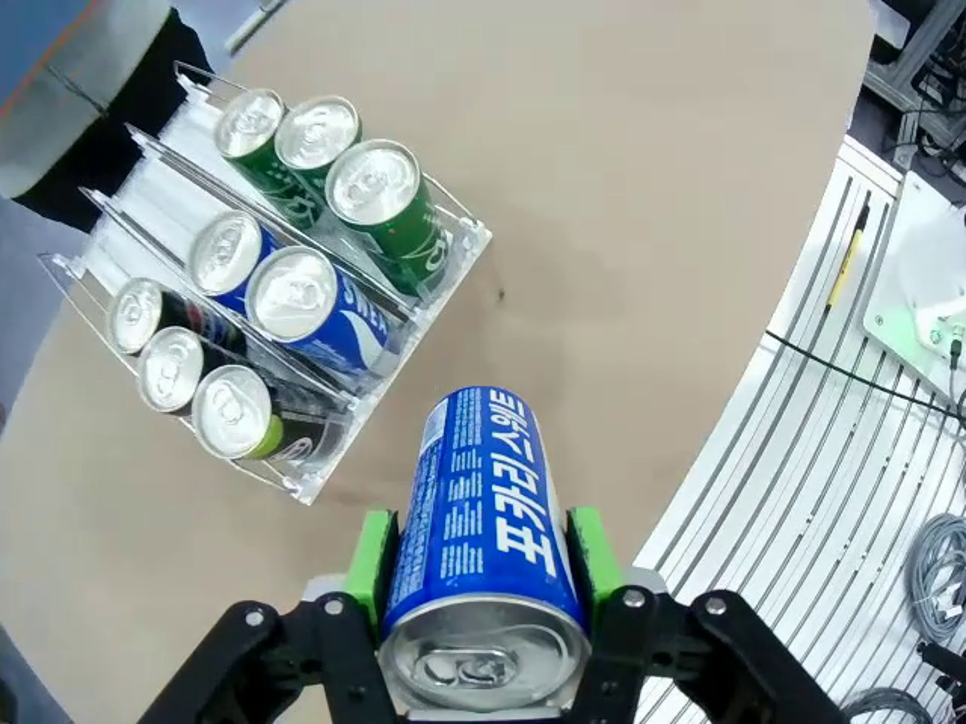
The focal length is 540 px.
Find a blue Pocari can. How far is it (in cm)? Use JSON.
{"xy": [485, 622], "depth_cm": 10.3}
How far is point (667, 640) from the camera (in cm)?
9.6
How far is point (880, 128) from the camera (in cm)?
122.2
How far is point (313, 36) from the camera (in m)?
0.475
